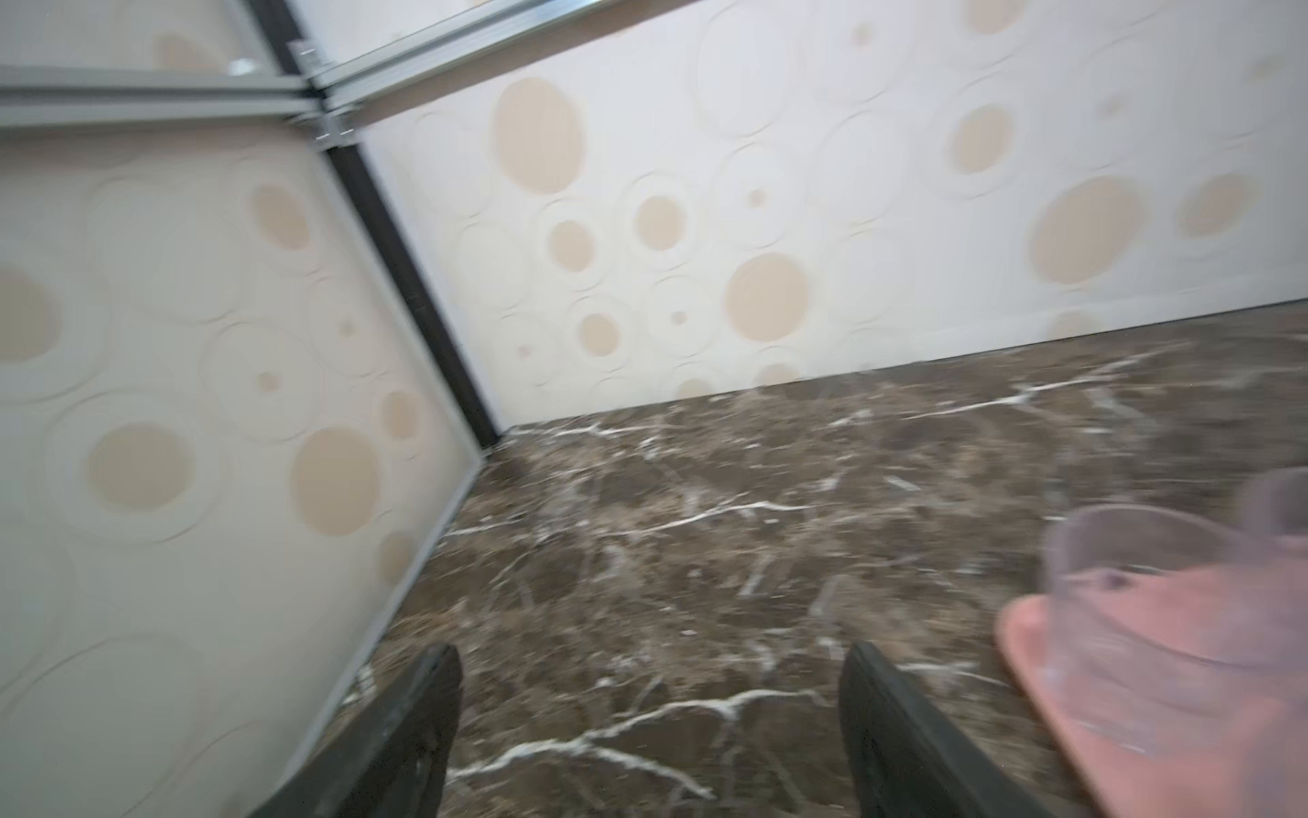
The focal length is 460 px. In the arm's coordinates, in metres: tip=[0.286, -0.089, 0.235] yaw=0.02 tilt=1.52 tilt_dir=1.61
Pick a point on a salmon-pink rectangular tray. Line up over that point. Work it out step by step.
Salmon-pink rectangular tray: at (1182, 785)
Going straight down, the gripper lands: below the picture
Offset right in the picture ≈ 0.213 m
Offset up in the picture ≈ 0.046 m
Picture right, in the arm's axes = (cos(yaw), sin(yaw)) = (cos(0.02), sin(0.02)) = (1.000, 0.020)
Picture up, in the arm's axes = (-sin(yaw), cos(yaw)) = (-0.020, 1.000)
Move = offset right × picture right + offset up × picture up = 0.213 × (1.000, 0.020) + 0.046 × (-0.020, 1.000) = (0.212, 0.050) m
Target = tip + move = (0.286, -0.089) + (0.212, 0.050) = (0.498, -0.039) m
Distance to move = √(0.212² + 0.050²) = 0.218 m
Lined up before moving (within 0.02 m)? 0.218 ≥ 0.02, so no
